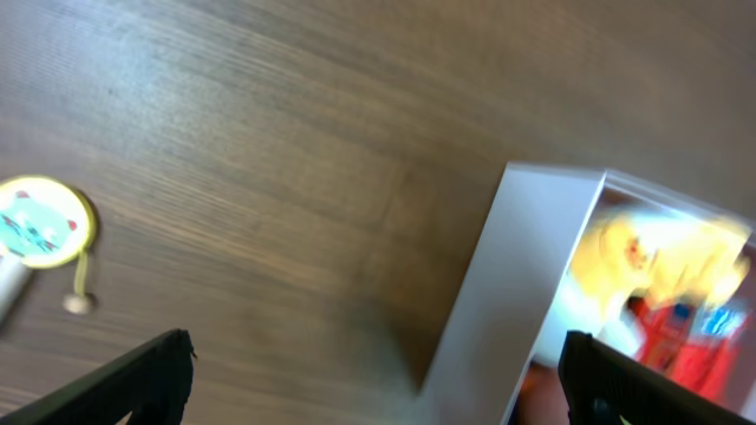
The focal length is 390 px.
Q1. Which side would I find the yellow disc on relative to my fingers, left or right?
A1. Left.

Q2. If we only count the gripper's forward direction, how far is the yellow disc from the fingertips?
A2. Approximately 11.8 centimeters.

